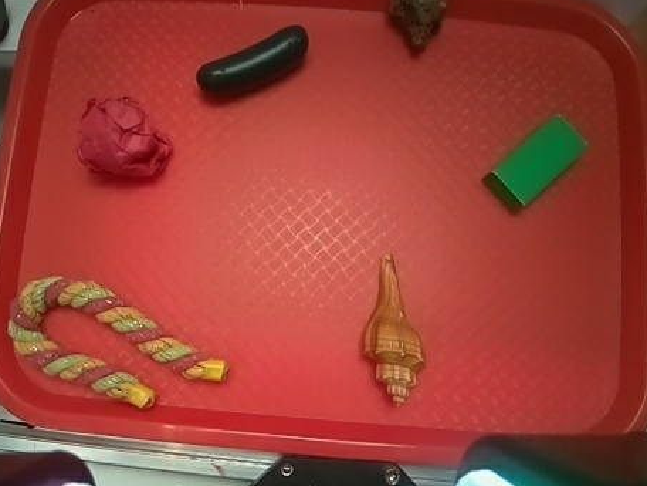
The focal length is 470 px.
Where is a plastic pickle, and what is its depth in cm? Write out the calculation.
Position in the image: (253, 60)
Edge pixels: (202, 90), (308, 42)
Apparent span = sqrt((308 - 202)^2 + (90 - 42)^2) = 116 px
Physical span: about 7.1 cm
Depth = focal length * physical span / apparent span = 470 * 7.1 / 116 = 28.8 cm
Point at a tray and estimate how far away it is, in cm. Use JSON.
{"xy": [302, 377], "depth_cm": 27.9}
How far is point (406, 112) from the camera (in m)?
0.292
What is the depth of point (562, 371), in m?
0.274
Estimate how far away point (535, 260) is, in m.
0.280
